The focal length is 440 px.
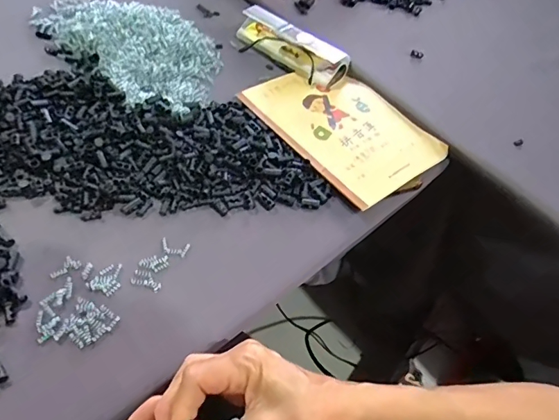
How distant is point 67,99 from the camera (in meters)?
0.467

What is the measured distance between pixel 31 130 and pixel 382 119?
1.213 ft

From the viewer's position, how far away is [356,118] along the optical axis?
19.70 inches

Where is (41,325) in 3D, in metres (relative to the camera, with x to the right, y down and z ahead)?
(-0.184, 0.089, 0.342)

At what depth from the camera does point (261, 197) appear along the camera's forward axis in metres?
0.434

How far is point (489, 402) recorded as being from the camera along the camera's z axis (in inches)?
12.01

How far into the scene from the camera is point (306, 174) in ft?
1.485

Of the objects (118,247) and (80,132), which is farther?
(80,132)

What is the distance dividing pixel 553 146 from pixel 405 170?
0.664 meters

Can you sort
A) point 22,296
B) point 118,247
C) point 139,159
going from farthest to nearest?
point 139,159, point 118,247, point 22,296

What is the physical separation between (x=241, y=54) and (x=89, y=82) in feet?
0.638

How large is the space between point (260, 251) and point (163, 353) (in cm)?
12.2

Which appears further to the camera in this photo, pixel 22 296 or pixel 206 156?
pixel 206 156

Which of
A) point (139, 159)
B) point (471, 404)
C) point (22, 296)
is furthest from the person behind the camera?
point (139, 159)

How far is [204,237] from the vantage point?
15.93 inches

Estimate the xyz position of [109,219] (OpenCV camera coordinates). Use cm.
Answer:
(-15.7, 0.9, 40.8)

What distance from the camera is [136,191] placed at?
42.2 centimetres

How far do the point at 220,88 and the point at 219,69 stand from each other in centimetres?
2.9

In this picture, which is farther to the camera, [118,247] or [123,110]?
[123,110]

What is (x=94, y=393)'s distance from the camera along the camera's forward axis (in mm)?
315

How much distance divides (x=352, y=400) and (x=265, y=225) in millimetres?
185

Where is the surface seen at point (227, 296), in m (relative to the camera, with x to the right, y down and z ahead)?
(-0.045, 0.074, 0.376)

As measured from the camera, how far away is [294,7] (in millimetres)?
623
